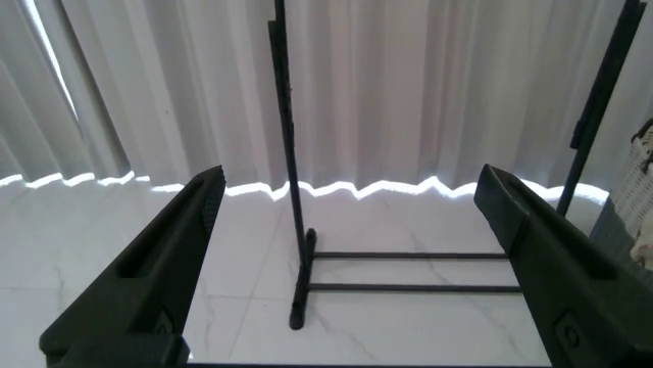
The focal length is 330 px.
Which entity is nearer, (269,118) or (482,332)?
(482,332)

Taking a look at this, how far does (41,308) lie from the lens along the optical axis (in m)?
1.000

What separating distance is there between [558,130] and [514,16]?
476 millimetres

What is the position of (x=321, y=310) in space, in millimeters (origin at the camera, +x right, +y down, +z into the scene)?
(-4, 360, 953)

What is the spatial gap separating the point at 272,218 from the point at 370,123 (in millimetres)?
558

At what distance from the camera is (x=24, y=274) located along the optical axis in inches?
43.99

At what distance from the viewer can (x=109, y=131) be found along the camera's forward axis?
1550mm

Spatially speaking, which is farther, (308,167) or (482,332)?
(308,167)

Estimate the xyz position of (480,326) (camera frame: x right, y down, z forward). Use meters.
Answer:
(0.421, 0.381, 0.886)

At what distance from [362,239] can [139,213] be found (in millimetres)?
929

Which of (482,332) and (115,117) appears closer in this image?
(482,332)

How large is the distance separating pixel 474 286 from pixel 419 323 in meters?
0.223

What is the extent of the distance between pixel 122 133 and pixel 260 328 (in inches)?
46.11

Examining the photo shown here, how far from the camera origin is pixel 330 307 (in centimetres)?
95.8

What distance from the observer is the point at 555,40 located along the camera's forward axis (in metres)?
1.150

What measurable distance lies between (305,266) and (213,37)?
3.006 ft

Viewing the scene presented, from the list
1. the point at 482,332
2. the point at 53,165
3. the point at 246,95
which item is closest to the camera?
the point at 482,332

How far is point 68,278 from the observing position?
109.7 centimetres

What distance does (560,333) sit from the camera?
0.454ft

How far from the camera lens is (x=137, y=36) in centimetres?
128.7

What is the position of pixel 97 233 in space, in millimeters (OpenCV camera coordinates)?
(-876, 190, 1282)

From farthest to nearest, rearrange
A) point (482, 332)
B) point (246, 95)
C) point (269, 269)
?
point (246, 95) → point (269, 269) → point (482, 332)

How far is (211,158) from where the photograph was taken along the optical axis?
61.20 inches
